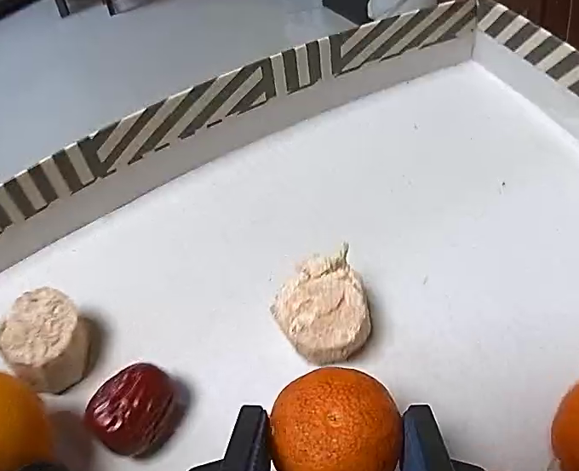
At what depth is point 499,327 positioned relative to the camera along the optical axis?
14.9cm

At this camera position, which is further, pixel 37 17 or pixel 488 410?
pixel 37 17

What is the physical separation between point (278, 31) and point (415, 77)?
81.47 inches

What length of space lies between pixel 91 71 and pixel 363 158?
7.802 ft

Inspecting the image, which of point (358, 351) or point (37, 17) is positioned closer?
point (358, 351)

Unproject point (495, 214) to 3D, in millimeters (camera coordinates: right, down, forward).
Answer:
(73, -9, 177)

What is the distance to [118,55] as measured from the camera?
7.557 ft

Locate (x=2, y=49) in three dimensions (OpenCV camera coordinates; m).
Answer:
(-1.860, -1.238, 2.894)

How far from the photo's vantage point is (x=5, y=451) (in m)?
0.108

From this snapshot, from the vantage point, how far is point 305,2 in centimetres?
233.2

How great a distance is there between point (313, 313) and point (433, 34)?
0.144 meters

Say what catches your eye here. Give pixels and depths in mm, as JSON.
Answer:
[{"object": "mandarin", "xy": [335, 433], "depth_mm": 103}]

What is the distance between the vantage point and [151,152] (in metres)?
0.189

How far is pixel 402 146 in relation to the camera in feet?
0.666

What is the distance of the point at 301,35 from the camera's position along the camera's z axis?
207.1cm

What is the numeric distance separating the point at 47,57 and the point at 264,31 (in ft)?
4.118

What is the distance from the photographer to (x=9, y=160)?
184.1cm

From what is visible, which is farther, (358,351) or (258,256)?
(258,256)
